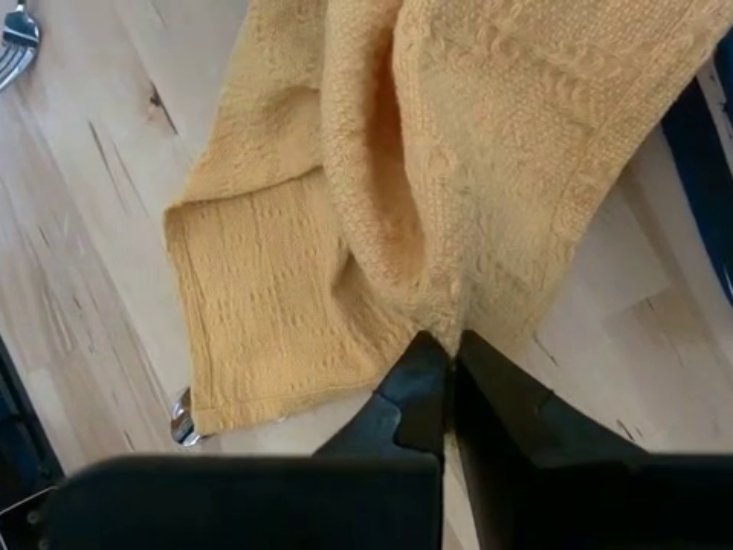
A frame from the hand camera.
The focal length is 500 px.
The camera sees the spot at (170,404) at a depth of 13 inches.
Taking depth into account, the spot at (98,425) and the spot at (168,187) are 7 inches apart.
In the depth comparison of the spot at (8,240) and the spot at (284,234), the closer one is the spot at (284,234).
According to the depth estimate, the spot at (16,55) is 14 inches from the camera.
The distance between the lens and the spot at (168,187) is 13 inches.
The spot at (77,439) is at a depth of 14 inches.
